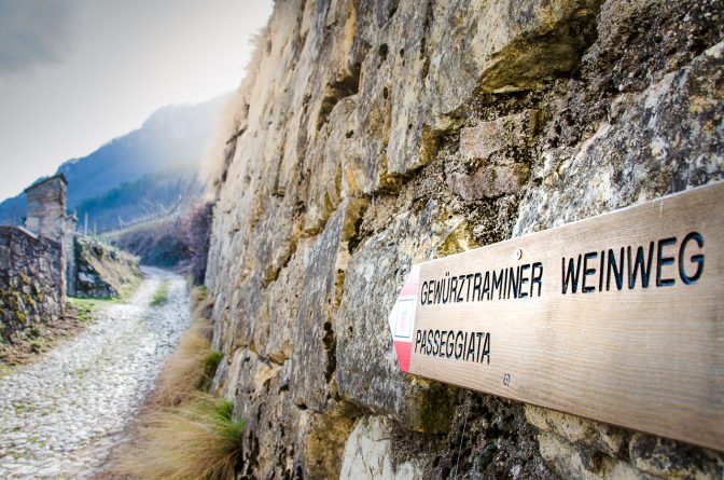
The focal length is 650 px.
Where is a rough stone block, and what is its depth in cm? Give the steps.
Location: (578, 429)
Endpoints: (526, 412), (625, 444)
Size in pixels = √((625 − 526)² + (444 − 412)²) = 104 px
Actual size ≈ 12.0 cm
Depth = focal length × actual size ÷ size in pixels = 650 × 12.0 ÷ 104 = 75.0 cm
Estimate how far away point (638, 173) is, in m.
0.739
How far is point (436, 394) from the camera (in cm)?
102.3
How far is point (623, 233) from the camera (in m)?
0.673
